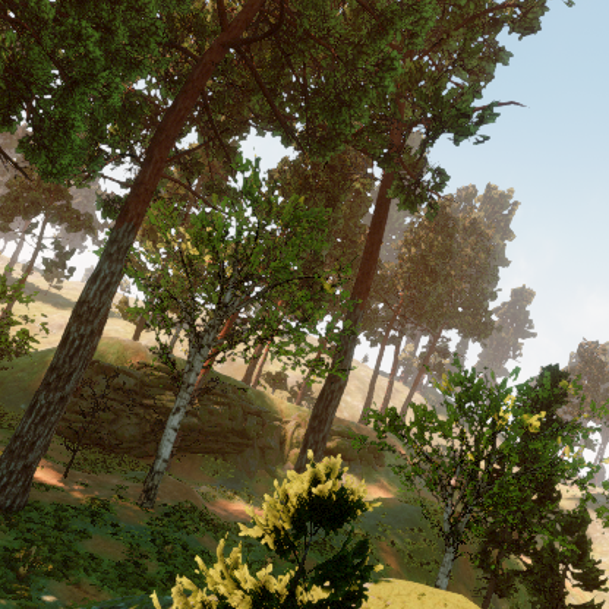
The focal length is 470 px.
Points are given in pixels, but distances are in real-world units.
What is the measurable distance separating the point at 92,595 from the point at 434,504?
1048 inches

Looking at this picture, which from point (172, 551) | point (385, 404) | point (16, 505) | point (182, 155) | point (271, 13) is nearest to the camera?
point (16, 505)

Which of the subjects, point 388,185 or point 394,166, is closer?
point 394,166

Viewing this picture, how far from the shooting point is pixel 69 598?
11376 millimetres

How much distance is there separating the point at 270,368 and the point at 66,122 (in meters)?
59.7

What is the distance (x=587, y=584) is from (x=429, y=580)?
8.62m

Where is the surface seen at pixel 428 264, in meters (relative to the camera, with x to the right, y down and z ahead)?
(14.68, -4.43, 55.98)

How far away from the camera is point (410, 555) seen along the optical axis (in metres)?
27.7

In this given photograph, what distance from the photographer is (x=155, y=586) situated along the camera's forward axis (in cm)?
1365

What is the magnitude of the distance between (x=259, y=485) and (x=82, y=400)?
14.6 metres

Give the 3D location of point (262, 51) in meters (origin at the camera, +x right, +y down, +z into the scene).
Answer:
(-2.58, -15.63, 31.46)

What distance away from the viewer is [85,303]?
16.6 metres

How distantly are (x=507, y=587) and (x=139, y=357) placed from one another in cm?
3073

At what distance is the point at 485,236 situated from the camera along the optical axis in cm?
6728

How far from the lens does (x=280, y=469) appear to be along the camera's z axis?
1507 inches

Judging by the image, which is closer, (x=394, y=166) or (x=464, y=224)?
(x=394, y=166)

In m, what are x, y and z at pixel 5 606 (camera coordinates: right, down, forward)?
(-6.81, 6.91, 10.07)

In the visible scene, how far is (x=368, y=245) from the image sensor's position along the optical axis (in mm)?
30193

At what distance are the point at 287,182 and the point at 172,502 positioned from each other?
2442 cm

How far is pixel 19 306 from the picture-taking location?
206 ft

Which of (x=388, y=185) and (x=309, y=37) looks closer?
(x=309, y=37)

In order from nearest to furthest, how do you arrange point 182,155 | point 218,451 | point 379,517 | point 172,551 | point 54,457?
point 172,551 → point 54,457 → point 182,155 → point 379,517 → point 218,451

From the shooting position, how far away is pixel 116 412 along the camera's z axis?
32.5 metres
